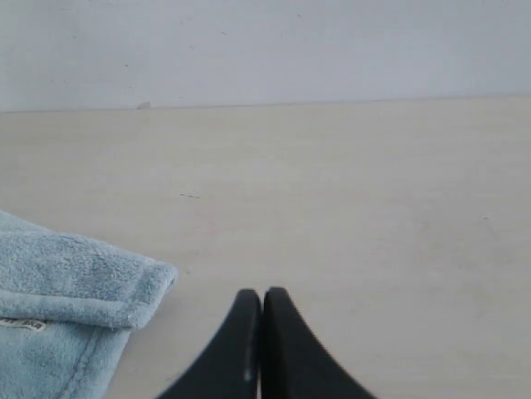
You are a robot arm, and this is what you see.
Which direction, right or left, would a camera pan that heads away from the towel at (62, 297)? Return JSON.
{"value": "right"}
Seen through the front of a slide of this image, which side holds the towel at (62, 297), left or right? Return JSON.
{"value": "left"}
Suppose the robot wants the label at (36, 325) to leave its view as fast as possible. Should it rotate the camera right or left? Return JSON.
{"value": "right"}
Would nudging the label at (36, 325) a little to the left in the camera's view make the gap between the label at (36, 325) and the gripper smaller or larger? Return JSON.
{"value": "larger"}
